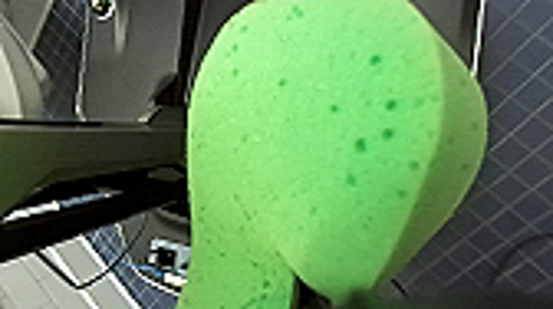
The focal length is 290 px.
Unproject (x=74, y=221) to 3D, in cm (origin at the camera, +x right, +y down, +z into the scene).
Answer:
(-12.9, 4.3, 18.9)

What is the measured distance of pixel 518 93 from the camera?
21.73 inches

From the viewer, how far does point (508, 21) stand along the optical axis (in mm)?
540

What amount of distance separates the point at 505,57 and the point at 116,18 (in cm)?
73.2

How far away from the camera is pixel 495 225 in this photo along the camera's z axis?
1.972ft

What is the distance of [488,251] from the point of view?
61.5 centimetres

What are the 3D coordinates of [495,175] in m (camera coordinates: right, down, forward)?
(0.465, 0.039, 0.585)

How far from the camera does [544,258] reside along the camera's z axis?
23.52 inches

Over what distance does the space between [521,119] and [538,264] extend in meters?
0.313

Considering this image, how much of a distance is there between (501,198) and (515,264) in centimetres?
15.6

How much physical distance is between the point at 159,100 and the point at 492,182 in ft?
2.189

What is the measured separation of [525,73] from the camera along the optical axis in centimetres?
54.4

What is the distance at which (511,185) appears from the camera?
581mm

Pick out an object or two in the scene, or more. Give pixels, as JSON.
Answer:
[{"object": "bright green sponge", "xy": [330, 149]}]

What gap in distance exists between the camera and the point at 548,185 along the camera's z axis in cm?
56.7
